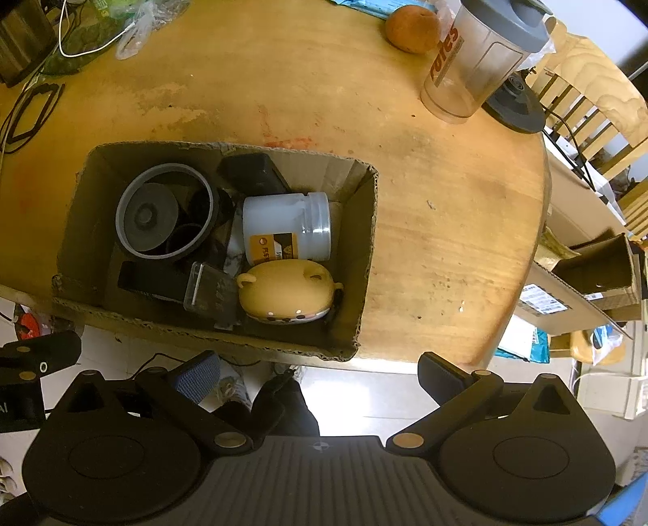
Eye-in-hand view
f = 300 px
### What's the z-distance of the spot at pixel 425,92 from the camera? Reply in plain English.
Approximately 297 mm.

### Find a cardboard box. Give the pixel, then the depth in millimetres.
366,226, 201 mm

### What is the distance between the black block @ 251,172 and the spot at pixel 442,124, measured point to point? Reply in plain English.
Around 248 mm, point to point.

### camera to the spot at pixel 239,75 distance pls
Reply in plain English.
Looks like 292 mm.

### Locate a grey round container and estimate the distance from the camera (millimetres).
163,211, 212 mm

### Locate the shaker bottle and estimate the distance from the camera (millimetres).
481,60, 203 mm

